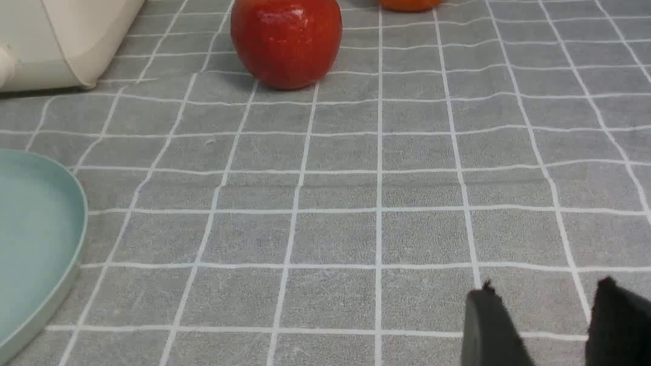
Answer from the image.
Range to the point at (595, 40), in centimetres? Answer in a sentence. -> In camera coordinates, the point at (595, 40) has a depth of 47 centimetres.
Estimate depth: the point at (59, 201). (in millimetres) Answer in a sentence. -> The distance between the lens and the point at (59, 201) is 347 millimetres.
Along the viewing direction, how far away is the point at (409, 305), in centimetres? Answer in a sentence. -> From the lens, the point at (409, 305) is about 28 centimetres away.
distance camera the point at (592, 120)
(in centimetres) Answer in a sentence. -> In camera coordinates, the point at (592, 120) has a depth of 39 centimetres.
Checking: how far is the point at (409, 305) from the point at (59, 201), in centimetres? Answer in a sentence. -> The point at (59, 201) lies at a distance from the point at (409, 305) of about 23 centimetres.
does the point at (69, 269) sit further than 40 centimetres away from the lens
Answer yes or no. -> No.
